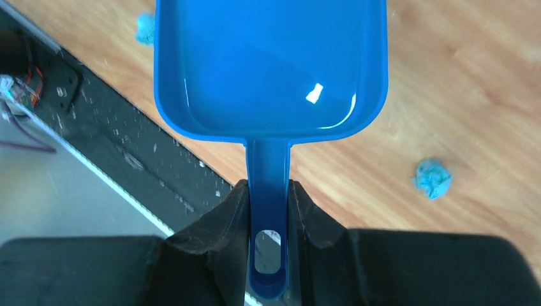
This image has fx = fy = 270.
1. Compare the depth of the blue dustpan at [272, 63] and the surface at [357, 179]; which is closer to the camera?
The blue dustpan at [272, 63].
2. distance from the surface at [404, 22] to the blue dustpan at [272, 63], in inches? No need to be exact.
7 in.
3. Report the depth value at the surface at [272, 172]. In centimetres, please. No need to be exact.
13 cm.
